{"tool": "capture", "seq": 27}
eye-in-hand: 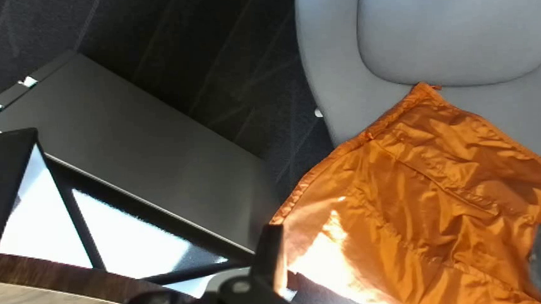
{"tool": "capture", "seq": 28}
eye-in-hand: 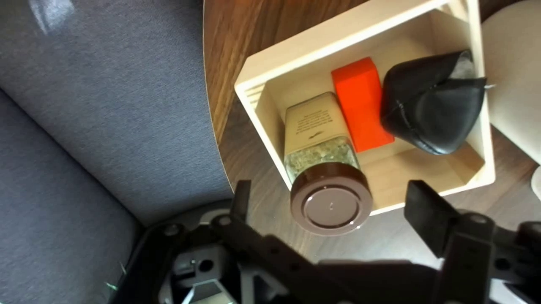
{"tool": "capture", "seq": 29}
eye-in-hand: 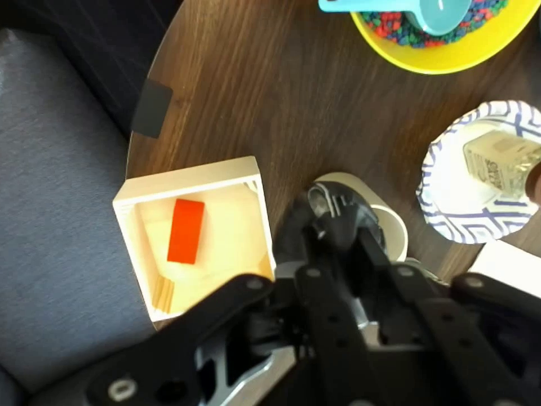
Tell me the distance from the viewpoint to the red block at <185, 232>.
416 millimetres
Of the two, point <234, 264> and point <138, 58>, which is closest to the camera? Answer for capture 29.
point <234, 264>
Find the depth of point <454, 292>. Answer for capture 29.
124 millimetres
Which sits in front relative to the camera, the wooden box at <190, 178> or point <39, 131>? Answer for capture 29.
the wooden box at <190, 178>
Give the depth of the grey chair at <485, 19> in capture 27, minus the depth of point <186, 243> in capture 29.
370 millimetres
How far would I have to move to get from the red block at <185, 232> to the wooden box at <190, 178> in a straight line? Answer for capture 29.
60 millimetres
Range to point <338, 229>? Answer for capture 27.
699 millimetres
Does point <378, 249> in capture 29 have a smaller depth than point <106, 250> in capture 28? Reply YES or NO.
YES
